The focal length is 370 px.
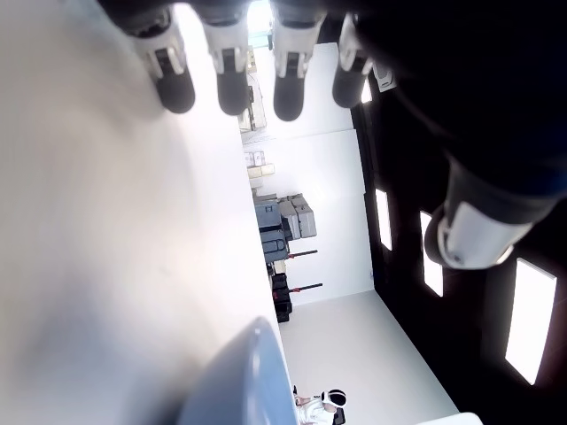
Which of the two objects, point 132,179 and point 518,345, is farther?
point 518,345

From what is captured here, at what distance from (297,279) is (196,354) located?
4005 mm

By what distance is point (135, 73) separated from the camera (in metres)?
0.092

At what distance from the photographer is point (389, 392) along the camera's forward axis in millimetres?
2730

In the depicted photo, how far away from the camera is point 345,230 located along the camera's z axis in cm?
395.7

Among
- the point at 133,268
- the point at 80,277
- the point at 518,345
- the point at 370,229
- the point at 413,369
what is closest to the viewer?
the point at 80,277

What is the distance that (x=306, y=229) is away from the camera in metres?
3.338

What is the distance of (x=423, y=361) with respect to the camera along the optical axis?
118.10 inches

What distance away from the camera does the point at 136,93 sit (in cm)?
9.3

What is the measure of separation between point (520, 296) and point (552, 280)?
348 millimetres

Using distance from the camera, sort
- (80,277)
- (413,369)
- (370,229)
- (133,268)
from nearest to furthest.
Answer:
(80,277) < (133,268) < (413,369) < (370,229)

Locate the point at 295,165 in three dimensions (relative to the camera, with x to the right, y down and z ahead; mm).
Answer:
(134, -554, 3763)

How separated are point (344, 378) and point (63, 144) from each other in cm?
327.9

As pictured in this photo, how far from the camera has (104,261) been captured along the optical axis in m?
0.063

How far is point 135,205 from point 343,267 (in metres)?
4.087

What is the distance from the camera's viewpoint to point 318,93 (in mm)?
3568

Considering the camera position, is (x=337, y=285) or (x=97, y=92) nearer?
(x=97, y=92)

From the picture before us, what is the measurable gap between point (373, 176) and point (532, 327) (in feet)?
7.828

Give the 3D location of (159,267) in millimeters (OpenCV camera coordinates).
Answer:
(-32, 13, 92)

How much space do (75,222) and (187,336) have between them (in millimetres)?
58

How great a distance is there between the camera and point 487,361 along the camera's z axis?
2272mm

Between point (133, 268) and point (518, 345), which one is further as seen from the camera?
point (518, 345)

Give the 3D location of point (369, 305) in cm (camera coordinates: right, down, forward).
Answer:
(95.8, 93.6, 390.5)
